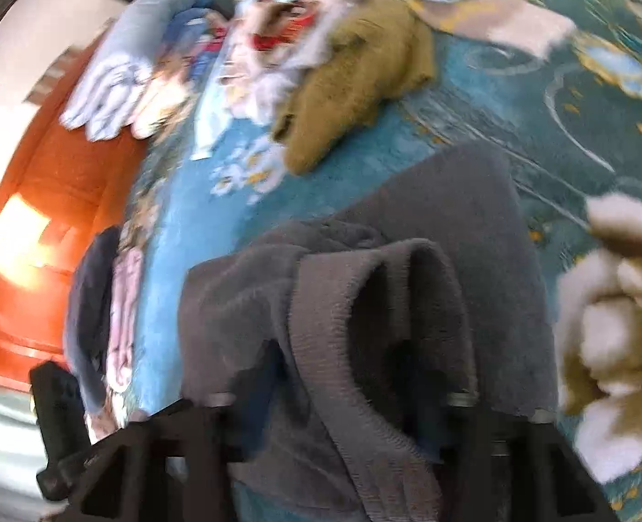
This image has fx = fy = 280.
Operator: Which is nearer to the camera, would you say: the spot at pixel (100, 330) or the spot at pixel (415, 138)?
(A) the spot at pixel (100, 330) (B) the spot at pixel (415, 138)
Robot: (B)
Operator: Which is closer: the spot at pixel (474, 423), the spot at pixel (548, 159)?
(A) the spot at pixel (474, 423) (B) the spot at pixel (548, 159)
Robot: (A)
Operator: I want to know how far the spot at pixel (548, 159) is from the spot at pixel (542, 203).
(A) 3.0 centimeters (B) 1.6 centimeters
Robot: (A)
